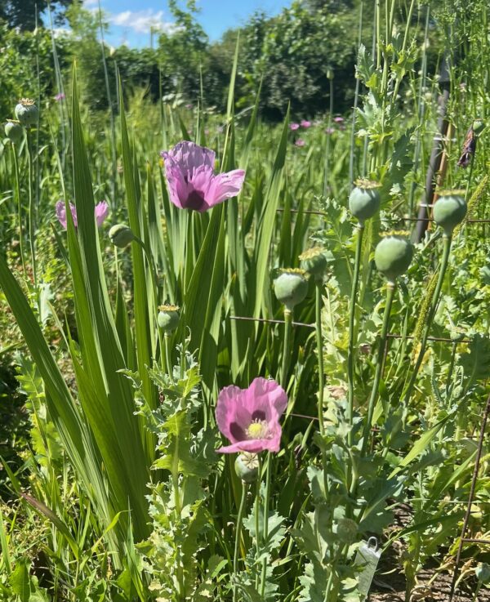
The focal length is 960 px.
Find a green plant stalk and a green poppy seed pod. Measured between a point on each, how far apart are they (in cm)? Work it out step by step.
Green plant stalk: at (352, 327), depth ≈ 100.7 cm
Green poppy seed pod: at (393, 256), depth ≈ 96.9 cm
Difference in the image plane ≈ 8.2 cm
Depth difference = 100.7 − 96.9 = 3.8 cm
Straight-line distance = √(difference in the image plane² + depth difference²) = √(8.2² + 3.8²) = 9.0 cm
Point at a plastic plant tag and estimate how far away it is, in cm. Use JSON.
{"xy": [367, 564], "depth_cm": 114.8}
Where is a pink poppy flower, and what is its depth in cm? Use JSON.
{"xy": [198, 178], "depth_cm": 127.8}
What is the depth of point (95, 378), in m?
1.29
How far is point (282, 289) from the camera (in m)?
1.00
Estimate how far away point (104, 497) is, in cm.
135.1
